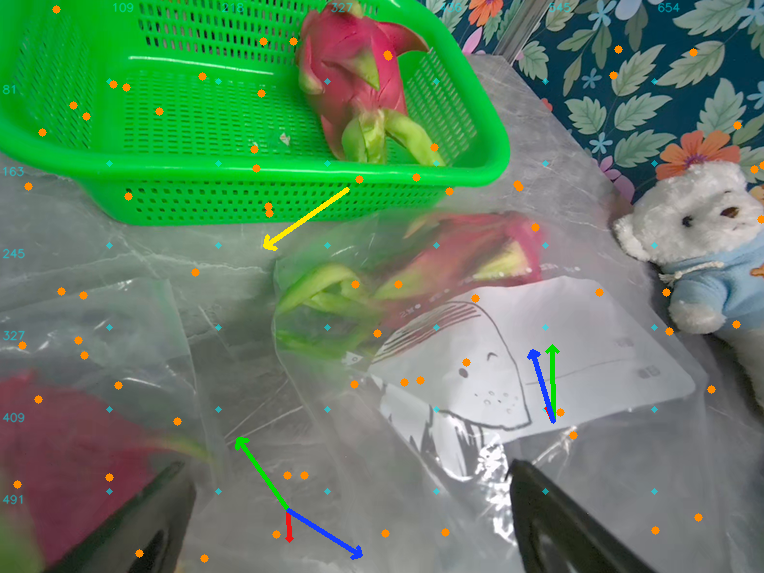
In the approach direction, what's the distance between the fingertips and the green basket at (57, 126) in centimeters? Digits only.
18.7

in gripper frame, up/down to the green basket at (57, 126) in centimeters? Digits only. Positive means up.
+8.3

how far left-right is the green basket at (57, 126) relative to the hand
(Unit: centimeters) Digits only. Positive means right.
-20.7

